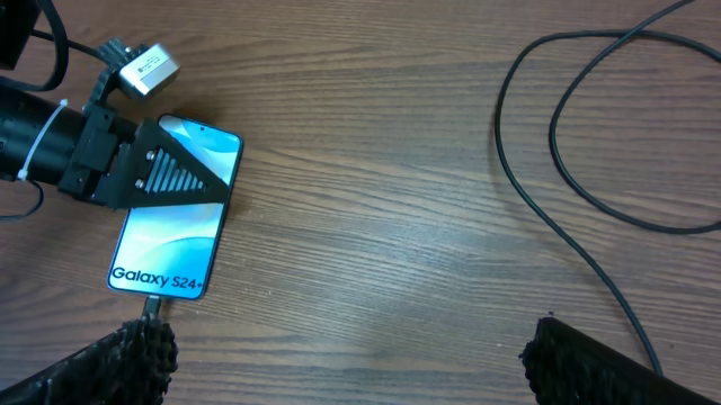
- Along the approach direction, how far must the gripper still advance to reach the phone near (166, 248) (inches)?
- It's 7.8 in.
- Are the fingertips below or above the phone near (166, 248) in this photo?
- The fingertips appear below the phone near (166, 248) in the photo.
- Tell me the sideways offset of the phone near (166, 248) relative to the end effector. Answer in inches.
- Roughly 6.6 in left.
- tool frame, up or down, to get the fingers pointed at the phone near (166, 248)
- It's down in the gripper's frame.
